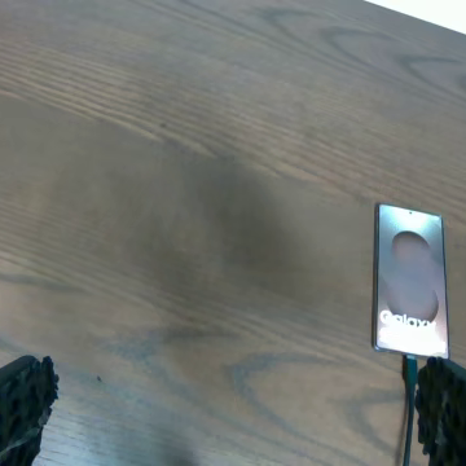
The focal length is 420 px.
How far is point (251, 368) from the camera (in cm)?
38.0
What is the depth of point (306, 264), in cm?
43.0
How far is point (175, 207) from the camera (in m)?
0.431
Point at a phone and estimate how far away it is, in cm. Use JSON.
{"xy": [410, 276], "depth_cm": 44.1}
